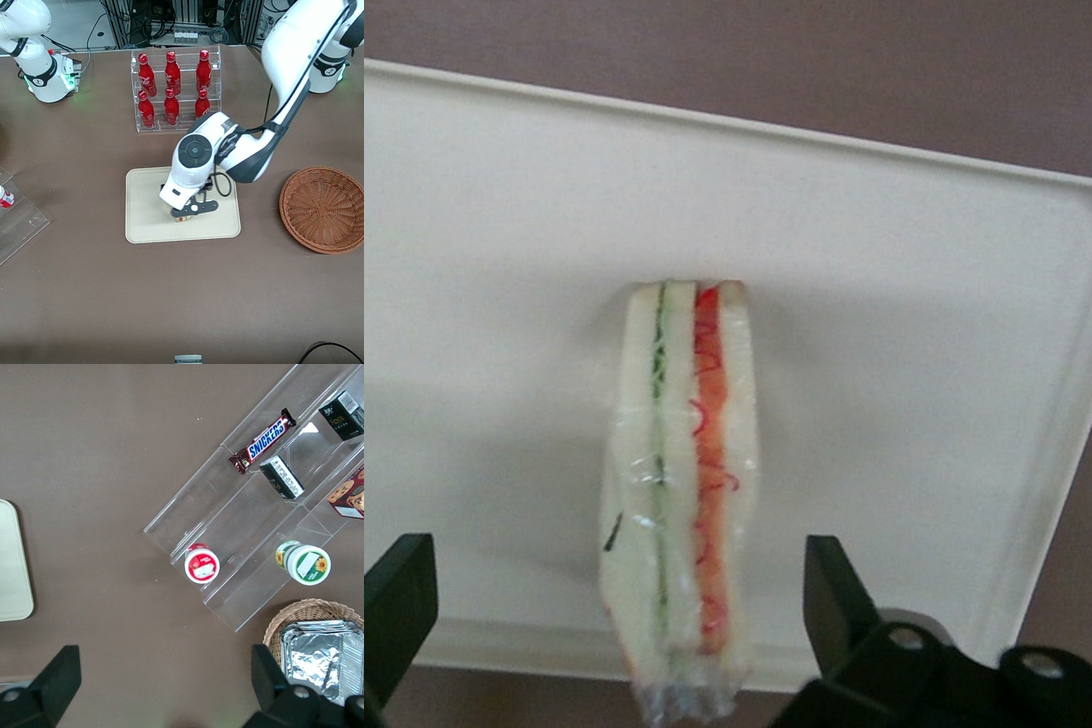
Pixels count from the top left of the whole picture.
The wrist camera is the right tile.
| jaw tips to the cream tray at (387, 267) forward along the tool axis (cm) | 11.2 |
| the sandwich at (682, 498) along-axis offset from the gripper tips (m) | 0.043 |
